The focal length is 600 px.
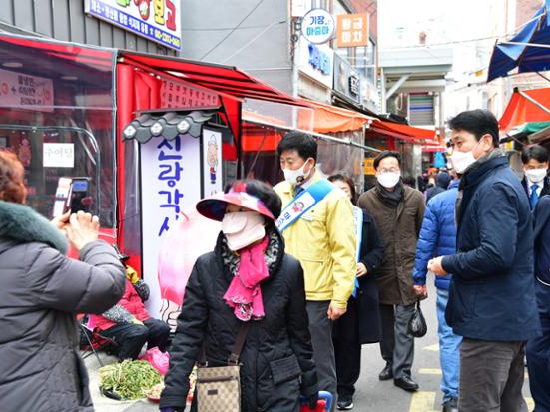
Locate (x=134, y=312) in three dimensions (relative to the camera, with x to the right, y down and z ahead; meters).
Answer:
(-1.42, 1.08, 6.08)

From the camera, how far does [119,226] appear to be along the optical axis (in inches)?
259

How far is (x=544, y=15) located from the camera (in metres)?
5.79

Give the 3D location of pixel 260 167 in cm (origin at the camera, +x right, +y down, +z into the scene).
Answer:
(-27, -70, 1071)

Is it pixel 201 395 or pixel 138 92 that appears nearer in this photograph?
pixel 201 395

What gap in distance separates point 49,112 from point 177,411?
13.2 feet

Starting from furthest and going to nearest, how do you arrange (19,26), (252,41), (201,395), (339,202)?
1. (252,41)
2. (19,26)
3. (339,202)
4. (201,395)

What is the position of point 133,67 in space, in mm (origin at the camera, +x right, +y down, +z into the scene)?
(-1716, -1681, 7289)

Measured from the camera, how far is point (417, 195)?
5536mm

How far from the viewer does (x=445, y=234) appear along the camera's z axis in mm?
4743

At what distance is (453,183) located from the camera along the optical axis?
201 inches

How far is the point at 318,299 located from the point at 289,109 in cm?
610

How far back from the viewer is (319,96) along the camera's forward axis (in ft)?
57.1

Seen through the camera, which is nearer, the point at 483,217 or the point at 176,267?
the point at 483,217

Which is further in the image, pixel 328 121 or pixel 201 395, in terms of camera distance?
pixel 328 121

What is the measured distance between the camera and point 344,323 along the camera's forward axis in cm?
487

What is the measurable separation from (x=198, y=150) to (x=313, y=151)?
2.19 meters

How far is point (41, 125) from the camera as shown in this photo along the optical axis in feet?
19.0

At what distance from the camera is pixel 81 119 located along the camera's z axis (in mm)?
5901

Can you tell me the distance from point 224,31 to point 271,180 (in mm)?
5558

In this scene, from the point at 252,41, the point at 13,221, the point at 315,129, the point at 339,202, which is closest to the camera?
the point at 13,221

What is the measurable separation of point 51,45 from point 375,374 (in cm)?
427

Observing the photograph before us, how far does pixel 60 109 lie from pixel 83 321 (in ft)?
6.69
